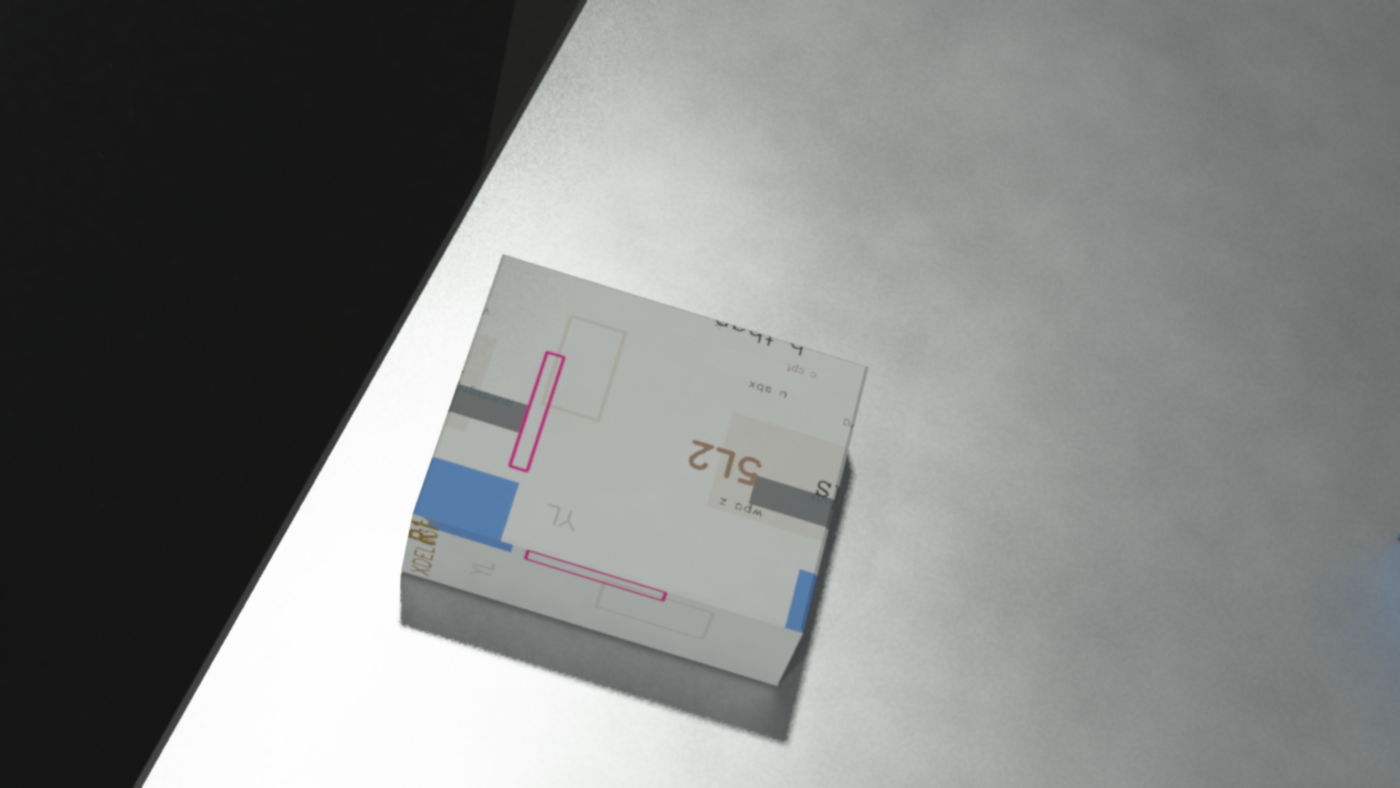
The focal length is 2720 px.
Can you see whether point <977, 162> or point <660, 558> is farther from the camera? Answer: point <977, 162>
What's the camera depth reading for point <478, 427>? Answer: 22.1 inches
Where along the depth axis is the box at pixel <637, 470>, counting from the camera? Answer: 22.1 inches
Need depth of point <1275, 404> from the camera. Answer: 25.0 inches
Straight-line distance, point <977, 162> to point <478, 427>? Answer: 6.3 inches
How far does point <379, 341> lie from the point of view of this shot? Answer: 49.2 inches
